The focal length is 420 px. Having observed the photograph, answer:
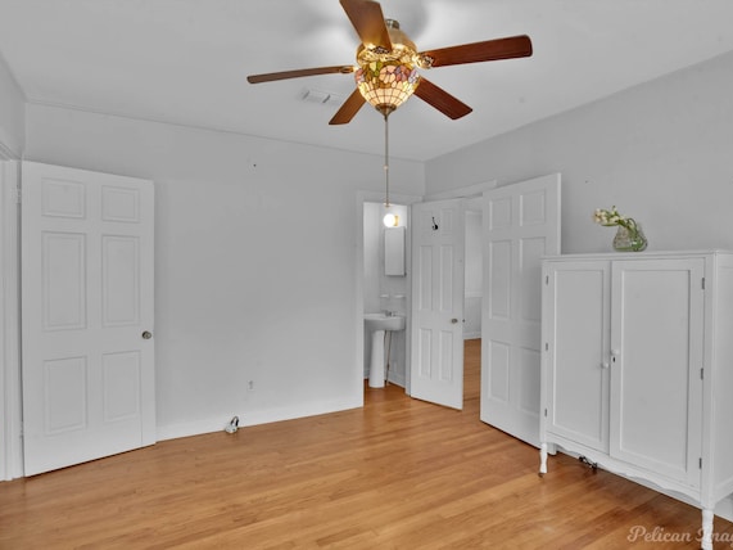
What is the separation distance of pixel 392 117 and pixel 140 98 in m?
1.91

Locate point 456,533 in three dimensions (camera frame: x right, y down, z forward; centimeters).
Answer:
(49, 141, 229)

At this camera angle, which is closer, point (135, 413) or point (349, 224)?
point (135, 413)

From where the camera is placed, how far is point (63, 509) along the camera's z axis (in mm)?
2492

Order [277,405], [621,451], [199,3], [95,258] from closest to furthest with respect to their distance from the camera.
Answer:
[199,3]
[621,451]
[95,258]
[277,405]

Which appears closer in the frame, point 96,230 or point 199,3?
point 199,3

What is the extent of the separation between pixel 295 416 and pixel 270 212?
79.4 inches

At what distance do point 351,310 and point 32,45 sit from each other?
318cm

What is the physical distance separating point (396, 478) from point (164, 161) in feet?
10.3

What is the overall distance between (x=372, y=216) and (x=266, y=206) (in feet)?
6.80

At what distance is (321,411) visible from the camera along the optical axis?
13.9 ft

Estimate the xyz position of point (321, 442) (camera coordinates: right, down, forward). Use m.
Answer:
(-0.38, 1.42, 3.53)

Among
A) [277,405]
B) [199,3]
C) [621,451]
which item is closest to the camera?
[199,3]

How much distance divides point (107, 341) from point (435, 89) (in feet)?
9.76

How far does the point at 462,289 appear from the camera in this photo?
14.1 feet

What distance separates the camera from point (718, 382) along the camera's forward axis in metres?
2.22

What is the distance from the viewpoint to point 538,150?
11.8 feet

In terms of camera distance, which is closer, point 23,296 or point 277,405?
point 23,296

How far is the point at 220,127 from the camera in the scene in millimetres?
3677

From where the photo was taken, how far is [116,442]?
3.23 m

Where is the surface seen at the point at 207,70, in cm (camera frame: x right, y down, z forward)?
(-101, -130, 264)

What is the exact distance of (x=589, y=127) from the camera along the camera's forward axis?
3.20 meters

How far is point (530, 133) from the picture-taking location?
3648mm
